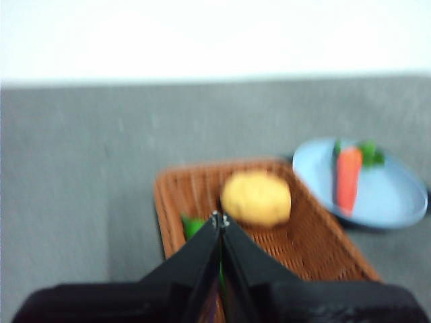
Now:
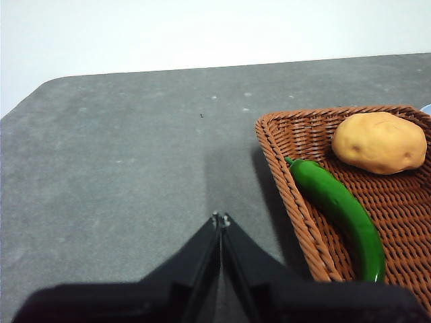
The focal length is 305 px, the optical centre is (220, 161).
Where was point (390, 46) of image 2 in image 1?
[286, 72]
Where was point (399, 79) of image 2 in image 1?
[289, 110]
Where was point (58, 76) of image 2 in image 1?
out of view
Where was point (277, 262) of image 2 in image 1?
on the gripper
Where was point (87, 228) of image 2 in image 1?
out of view
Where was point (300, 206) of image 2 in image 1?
hidden
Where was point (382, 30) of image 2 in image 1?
[279, 59]
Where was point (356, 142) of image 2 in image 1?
[237, 204]
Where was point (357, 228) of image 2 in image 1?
hidden
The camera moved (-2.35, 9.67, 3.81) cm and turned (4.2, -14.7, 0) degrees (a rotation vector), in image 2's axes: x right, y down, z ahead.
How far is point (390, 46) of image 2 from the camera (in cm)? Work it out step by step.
In image 1: (286, 72)
Lens distortion: small
Corrected for the turn = (286, 72) rotated by (-4.2, 14.7, 0) degrees = (373, 89)
Shift in y = 89 - 46 = 43 px
Pixels from centre = 89 - 161 = -72 px
Depth = (focal length * move down - pixels from centre * move ahead) / shift = (305 * 9.67 - (-72) * 3.81) / 43 = (2949.35 - (-274.32)) / 43 = 3223.67 / 43 = 75.0 cm
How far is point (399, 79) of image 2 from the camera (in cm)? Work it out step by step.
In image 1: (289, 110)
Lens distortion: small
Corrected for the turn = (289, 110) rotated by (-4.2, 14.7, 0) degrees = (377, 129)
Shift in y = 129 - 79 = 50 px
Pixels from centre = 129 - 161 = -32 px
Depth = (focal length * move down - pixels from centre * move ahead) / shift = (305 * 9.67 - (-32) * 3.81) / 50 = (2949.35 - (-121.92)) / 50 = 3071.27 / 50 = 61.4 cm
